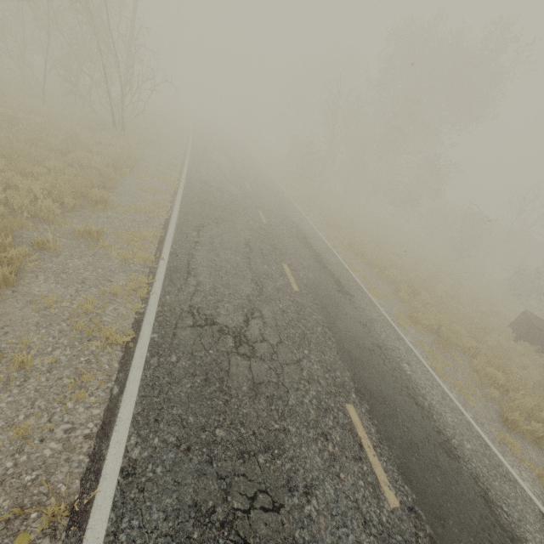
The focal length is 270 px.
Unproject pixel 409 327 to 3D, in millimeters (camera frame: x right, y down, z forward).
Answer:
(4846, 1965, 9602)

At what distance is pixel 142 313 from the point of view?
500 centimetres

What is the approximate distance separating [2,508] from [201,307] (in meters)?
3.60

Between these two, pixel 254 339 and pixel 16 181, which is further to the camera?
pixel 16 181

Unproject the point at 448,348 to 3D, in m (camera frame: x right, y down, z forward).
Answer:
(5.88, 2.57, 9.07)

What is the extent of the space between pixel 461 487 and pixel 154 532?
15.6 ft

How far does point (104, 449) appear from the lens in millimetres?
3092

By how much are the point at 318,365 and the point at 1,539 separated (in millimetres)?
4572

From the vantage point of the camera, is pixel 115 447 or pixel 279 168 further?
pixel 279 168

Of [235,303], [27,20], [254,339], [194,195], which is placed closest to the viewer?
[254,339]

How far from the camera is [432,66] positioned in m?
26.1

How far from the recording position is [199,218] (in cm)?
954

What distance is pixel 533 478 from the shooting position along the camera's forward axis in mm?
5781

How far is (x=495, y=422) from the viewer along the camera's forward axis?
6.95 metres

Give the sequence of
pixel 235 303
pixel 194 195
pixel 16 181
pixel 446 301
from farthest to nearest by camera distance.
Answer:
pixel 446 301 → pixel 194 195 → pixel 16 181 → pixel 235 303

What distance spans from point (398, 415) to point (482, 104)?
1285 inches

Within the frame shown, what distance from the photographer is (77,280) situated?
17.0 ft

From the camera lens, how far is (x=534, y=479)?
5746mm

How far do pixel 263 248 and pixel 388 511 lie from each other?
7.26m

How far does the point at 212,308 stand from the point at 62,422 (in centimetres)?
296

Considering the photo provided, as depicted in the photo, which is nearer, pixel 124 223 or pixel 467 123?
pixel 124 223

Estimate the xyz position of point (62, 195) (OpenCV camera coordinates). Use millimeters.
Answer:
(-5464, -1984, 7094)

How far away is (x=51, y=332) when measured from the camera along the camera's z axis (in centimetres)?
412
